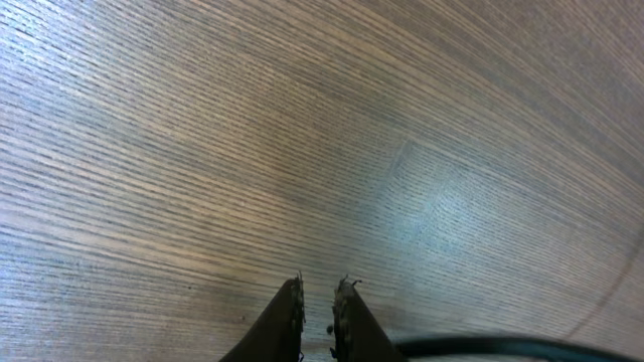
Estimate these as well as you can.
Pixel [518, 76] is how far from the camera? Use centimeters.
18.5 cm

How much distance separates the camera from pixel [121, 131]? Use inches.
4.9 in

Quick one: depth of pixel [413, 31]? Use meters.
0.156 m

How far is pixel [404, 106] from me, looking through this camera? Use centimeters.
16.4 cm

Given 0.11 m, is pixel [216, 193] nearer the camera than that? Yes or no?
No

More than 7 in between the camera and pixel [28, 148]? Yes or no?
No

